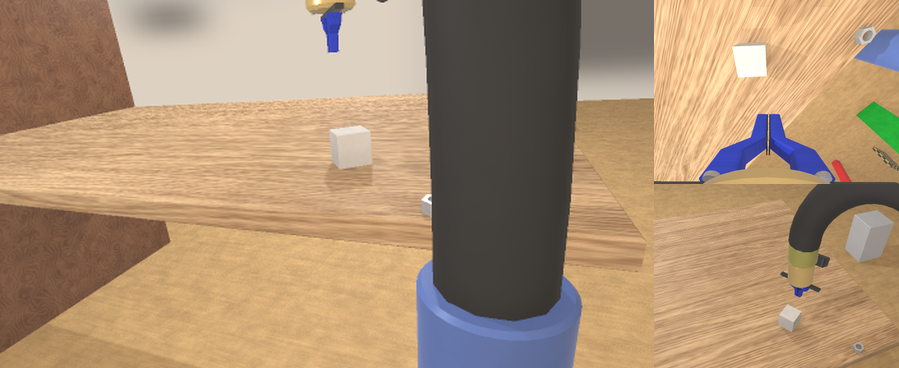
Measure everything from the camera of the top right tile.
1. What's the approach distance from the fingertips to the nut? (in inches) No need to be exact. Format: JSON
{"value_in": 6}
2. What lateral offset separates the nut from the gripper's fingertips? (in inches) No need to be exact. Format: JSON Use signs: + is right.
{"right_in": 7}
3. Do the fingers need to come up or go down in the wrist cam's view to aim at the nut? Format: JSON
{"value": "up"}
